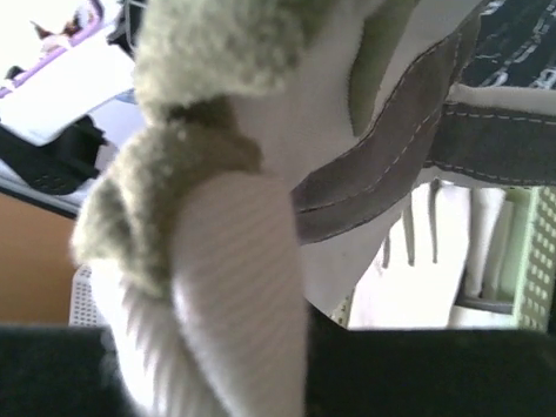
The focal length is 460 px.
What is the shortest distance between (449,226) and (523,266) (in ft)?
0.312

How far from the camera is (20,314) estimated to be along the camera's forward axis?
1.265 m

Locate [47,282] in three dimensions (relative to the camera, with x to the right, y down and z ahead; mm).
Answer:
(-635, 205, 1238)

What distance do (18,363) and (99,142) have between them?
21.58 inches

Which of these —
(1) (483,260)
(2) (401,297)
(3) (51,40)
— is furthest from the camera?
(3) (51,40)

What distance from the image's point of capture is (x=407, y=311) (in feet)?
1.626

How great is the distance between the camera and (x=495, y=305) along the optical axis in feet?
1.484

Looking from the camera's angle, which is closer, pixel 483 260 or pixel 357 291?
pixel 483 260

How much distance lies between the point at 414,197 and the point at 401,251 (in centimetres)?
6.4

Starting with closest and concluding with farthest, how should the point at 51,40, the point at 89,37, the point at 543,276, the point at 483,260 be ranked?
the point at 89,37 < the point at 543,276 < the point at 483,260 < the point at 51,40

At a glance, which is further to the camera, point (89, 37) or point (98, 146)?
point (98, 146)

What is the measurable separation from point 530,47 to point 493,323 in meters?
0.341

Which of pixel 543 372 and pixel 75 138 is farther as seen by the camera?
pixel 75 138

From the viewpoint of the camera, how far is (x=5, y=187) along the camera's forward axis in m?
0.846

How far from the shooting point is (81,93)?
402mm

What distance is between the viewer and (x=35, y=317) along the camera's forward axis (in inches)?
50.91

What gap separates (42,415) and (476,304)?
0.485m

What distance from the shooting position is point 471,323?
0.448 metres

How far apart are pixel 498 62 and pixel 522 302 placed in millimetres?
332

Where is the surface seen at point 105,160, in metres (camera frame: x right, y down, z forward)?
(-0.207, -0.058, 0.538)

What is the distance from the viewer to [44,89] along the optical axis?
1.322 feet

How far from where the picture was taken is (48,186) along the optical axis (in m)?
0.498

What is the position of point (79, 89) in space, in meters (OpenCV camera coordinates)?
(-0.179, -0.107, 0.398)
